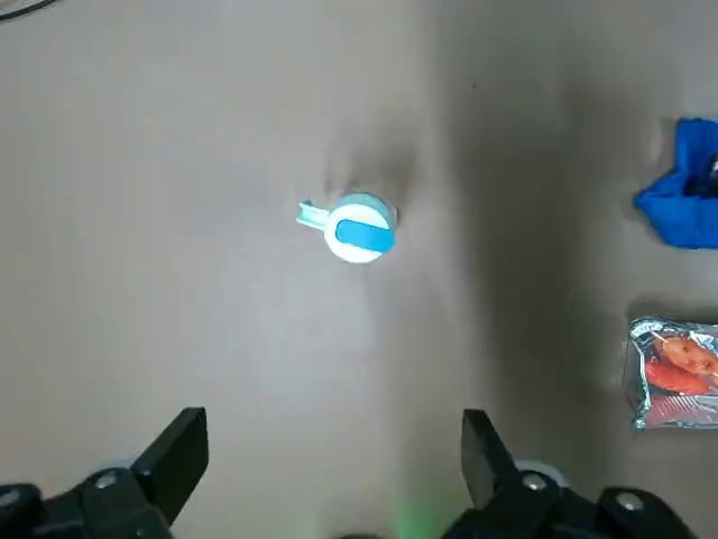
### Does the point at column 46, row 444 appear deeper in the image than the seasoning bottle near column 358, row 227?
Yes

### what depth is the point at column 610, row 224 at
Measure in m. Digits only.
0.572

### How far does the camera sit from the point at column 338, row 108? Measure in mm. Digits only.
557

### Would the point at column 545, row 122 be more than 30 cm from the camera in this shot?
Yes

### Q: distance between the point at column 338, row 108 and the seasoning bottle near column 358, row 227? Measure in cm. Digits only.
23.9

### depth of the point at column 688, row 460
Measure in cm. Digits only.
64.1

